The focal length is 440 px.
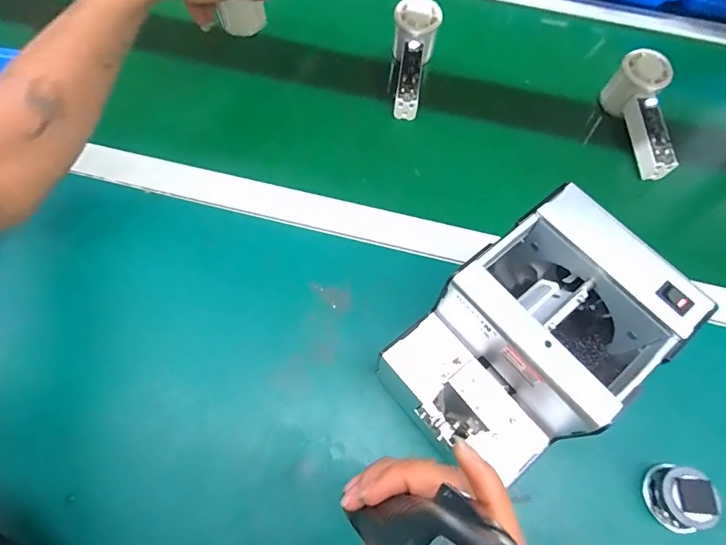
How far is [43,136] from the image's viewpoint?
0.362 m

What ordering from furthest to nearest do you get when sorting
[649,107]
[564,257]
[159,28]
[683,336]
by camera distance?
[159,28] > [649,107] > [564,257] > [683,336]

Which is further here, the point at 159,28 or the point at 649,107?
the point at 159,28

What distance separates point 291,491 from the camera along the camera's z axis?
0.353m

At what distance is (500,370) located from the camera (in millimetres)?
325

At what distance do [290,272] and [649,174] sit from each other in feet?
1.392

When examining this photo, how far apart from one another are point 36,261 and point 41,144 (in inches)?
5.25

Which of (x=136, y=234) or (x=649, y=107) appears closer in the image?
(x=136, y=234)

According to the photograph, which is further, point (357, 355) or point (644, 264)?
point (357, 355)

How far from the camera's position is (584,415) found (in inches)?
9.93

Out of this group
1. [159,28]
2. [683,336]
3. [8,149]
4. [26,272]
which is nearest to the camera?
[683,336]

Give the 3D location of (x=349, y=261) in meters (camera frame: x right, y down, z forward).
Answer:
(-0.014, -0.011, 0.443)

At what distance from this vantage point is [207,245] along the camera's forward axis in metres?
0.464

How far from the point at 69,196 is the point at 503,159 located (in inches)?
18.65

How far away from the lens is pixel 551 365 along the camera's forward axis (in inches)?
10.36

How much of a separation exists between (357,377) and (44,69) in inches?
14.27

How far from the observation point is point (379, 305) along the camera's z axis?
1.368 ft

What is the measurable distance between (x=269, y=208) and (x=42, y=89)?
212 mm

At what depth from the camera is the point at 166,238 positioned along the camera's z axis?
46.2cm

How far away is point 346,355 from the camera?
403 millimetres

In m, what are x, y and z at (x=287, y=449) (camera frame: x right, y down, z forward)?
(-0.064, 0.149, 0.369)

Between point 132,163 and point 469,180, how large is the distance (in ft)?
1.244

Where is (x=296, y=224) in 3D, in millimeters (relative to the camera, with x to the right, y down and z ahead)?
(-71, -51, 468)
